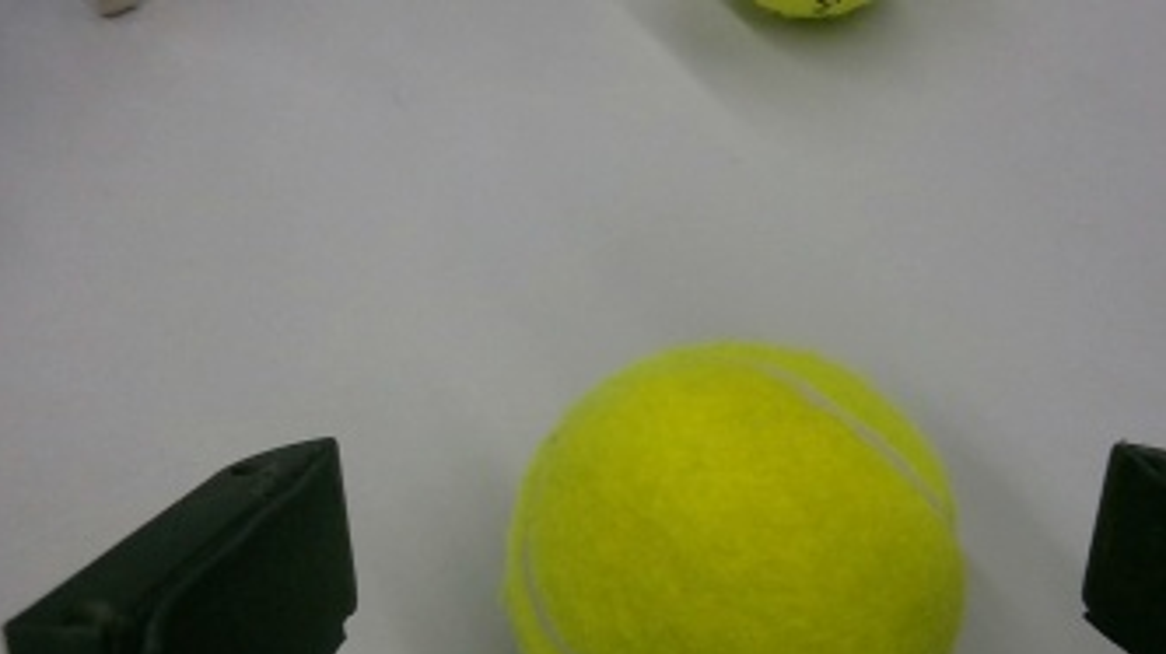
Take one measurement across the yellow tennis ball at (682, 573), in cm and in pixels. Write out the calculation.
Real size ≈ 6.0 cm
Edge pixels: (505, 573), (961, 573)
Size in pixels = 961 - 505 = 456 px
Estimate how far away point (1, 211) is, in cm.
18.2
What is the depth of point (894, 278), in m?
0.18
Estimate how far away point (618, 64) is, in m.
0.21
